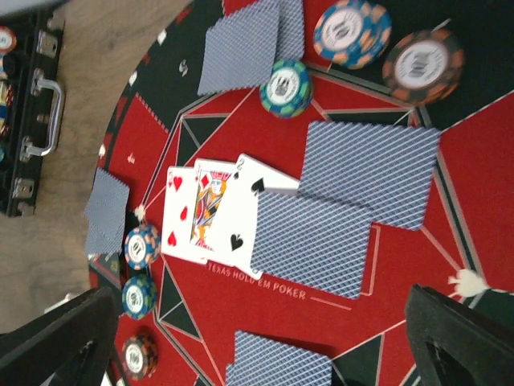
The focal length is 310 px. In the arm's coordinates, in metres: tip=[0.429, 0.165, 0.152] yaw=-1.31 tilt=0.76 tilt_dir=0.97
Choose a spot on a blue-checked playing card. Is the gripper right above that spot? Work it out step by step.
Blue-checked playing card: pixel (377, 166)
Where the gripper would land: (366, 265)
Error right in the image ≈ 0.010 m
Error up in the image ≈ 0.065 m
Image right, in the arm's axes = (cos(yaw), sin(yaw)) = (cos(-1.31), sin(-1.31)) = (0.258, -0.966)
Image up, in the arm's axes = (-sin(yaw), cos(yaw)) = (0.966, 0.258)
Move = error right × image right + error up × image up = 0.010 × (0.258, -0.966) + 0.065 × (0.966, 0.258) = (0.065, 0.007) m
Goal = tip + move = (0.429, 0.165) + (0.065, 0.007) = (0.494, 0.172) m
Length of the move = √(0.065² + 0.007²) = 0.065 m
Lined up (within 0.02 m)? 0.065 ≥ 0.02, so no
